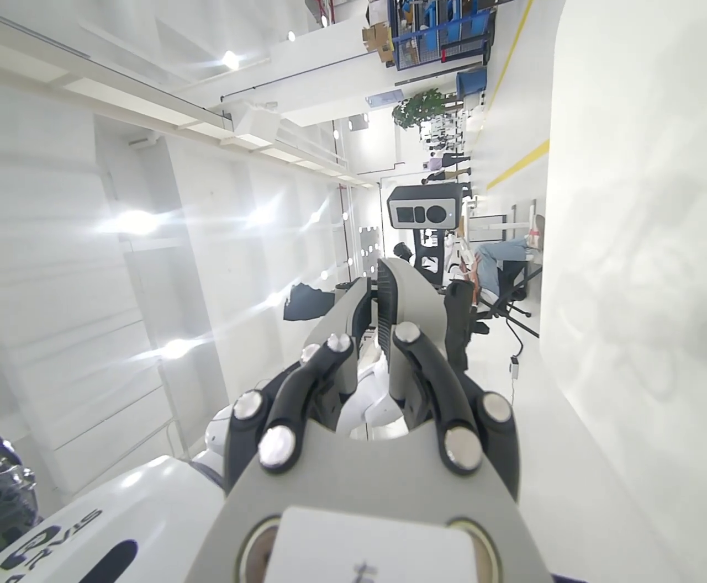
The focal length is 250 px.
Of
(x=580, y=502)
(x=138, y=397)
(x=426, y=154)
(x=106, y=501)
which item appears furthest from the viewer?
(x=426, y=154)

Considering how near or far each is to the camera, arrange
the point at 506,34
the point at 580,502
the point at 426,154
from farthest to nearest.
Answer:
the point at 426,154 → the point at 506,34 → the point at 580,502

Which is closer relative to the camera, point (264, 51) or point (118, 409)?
point (118, 409)

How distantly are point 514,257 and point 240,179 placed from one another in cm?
523.6

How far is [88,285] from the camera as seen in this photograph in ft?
11.228

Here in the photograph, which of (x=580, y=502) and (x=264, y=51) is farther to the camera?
(x=264, y=51)

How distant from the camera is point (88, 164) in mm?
3398

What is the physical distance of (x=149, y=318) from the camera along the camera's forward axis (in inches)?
154.78

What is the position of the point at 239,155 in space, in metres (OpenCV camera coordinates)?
(-2.763, -2.387, 5.022)

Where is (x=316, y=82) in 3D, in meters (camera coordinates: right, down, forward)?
(-1.116, -3.655, 4.722)

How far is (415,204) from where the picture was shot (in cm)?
20.9

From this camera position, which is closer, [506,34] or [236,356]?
[506,34]

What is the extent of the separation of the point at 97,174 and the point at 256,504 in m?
5.410

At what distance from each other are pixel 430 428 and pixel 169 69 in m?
5.787

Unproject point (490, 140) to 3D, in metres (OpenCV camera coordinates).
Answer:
(1.981, -2.253, 4.185)

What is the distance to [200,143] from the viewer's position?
443.1cm

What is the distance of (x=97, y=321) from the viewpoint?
11.568 ft

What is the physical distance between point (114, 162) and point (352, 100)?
402.2cm

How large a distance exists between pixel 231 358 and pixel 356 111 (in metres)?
5.631

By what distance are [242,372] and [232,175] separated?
3902 mm

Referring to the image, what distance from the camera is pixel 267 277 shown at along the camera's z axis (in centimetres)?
539.3

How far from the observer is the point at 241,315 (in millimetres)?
4836

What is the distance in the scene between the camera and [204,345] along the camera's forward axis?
4400mm
